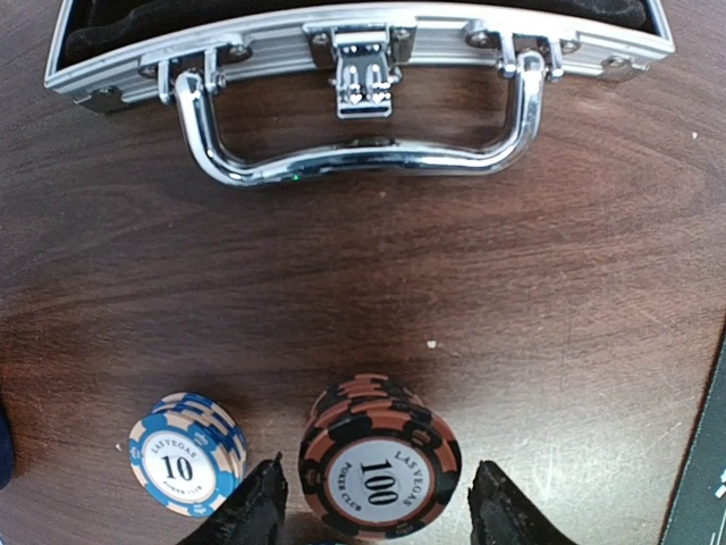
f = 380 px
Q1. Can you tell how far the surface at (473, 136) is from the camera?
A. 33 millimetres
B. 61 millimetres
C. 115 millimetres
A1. C.

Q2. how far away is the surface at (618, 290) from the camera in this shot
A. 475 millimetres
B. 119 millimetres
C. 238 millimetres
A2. B.

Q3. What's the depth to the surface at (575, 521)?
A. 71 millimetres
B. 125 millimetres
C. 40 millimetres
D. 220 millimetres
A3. B.

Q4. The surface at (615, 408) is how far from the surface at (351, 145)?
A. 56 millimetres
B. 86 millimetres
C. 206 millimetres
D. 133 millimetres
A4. D.

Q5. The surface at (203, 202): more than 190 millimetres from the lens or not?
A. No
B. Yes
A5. A.

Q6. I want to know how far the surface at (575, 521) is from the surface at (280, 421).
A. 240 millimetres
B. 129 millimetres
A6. B.

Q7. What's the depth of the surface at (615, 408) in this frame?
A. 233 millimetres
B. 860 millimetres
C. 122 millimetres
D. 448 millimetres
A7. C.

